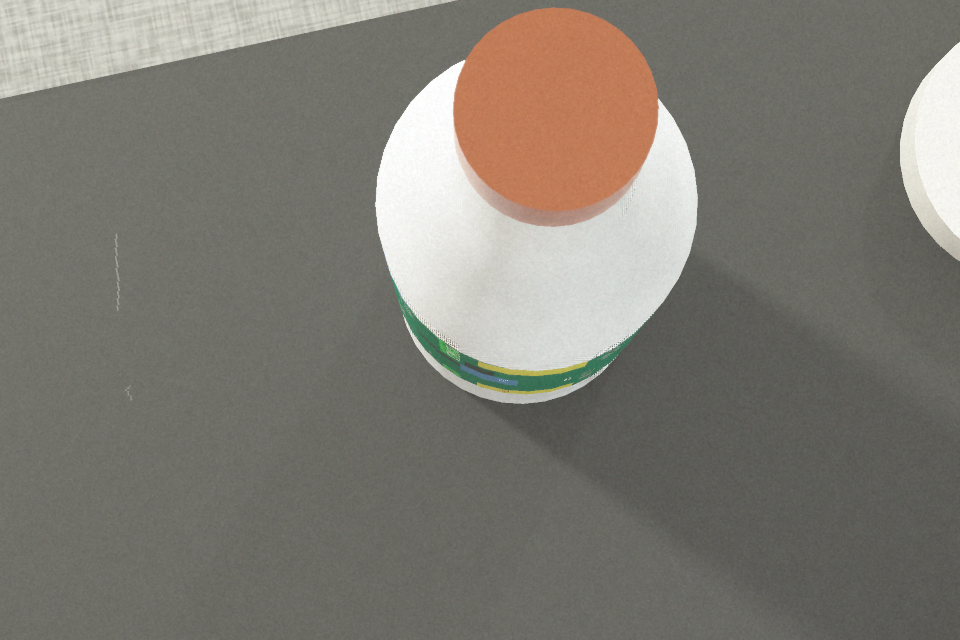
**Using depth, how far is the bottle at pixel [535, 207] from the spot at pixel [908, 193]?**
roughly 253 millimetres

**Using depth, how far is the spot at pixel [499, 157] from the spot at pixel [14, 392]?**
roughly 259 millimetres

**Using depth, how far is the spot at pixel [599, 580] from the spot at pixel [517, 381]?**
roughly 95 millimetres

**Using depth, how far is the spot at pixel [581, 229] from the spot at pixel [781, 334]?**
roughly 211 millimetres

**Estimate how far from the lens the spot at pixel [781, 334] is.**
roughly 560 millimetres

**distance from camera to the spot at pixel [908, 193]?**
roughly 561 millimetres

**Which of the spot at pixel [14, 392] and the bottle at pixel [535, 207] is the camera farther from?**
the spot at pixel [14, 392]

